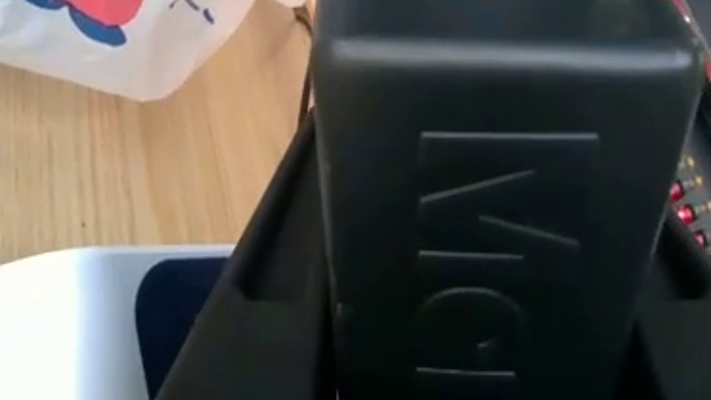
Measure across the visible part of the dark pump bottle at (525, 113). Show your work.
Real size ≈ 3.2 cm
Opposite edges: (318, 113), (692, 113)
Size in pixels = 692 - 318 = 374 px
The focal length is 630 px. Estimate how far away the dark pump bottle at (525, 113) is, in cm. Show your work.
Depth = focal length · real size / size in pixels = 630 · 3.2 / 374 = 5.4 cm
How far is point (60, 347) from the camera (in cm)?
9.1
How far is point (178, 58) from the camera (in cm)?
19.4
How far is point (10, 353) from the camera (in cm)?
8.9
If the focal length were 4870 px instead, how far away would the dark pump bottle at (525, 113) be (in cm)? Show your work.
Depth = focal length · real size / size in pixels = 4870 · 3.2 / 374 = 41.7 cm
